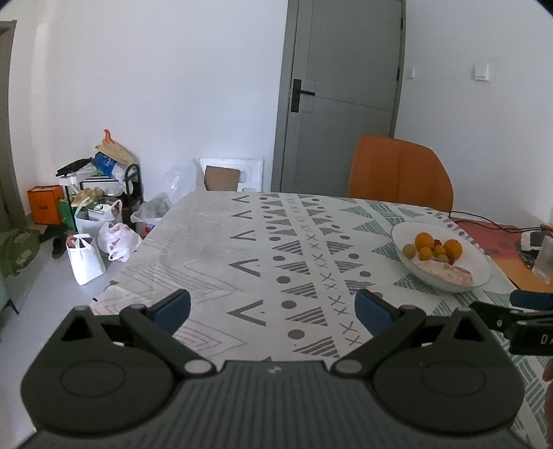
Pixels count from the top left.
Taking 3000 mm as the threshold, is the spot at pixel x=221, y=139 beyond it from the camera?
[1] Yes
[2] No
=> [2]
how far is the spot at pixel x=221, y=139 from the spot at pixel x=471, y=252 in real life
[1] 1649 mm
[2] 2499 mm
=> [1]
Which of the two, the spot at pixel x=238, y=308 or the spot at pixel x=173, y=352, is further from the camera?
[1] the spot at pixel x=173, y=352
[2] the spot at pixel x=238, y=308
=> [2]
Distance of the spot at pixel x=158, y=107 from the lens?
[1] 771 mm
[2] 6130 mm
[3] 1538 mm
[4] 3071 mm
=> [3]
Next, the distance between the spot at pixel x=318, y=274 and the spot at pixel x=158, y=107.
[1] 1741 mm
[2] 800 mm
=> [1]
